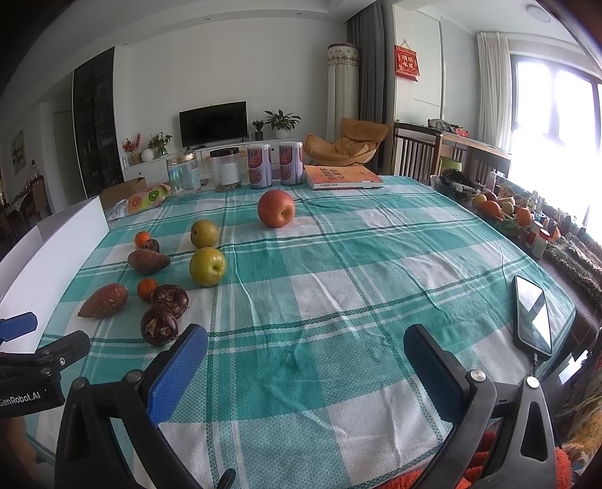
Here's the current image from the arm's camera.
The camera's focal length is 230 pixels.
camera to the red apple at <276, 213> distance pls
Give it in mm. Depth: 386 millimetres.
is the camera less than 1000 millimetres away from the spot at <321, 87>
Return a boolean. False
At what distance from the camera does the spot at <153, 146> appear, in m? About 2.270 metres.
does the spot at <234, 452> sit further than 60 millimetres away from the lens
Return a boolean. True
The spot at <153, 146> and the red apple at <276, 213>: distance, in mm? I'd say 3010 millimetres.
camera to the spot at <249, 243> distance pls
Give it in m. Roughly 0.366 metres from the viewpoint.
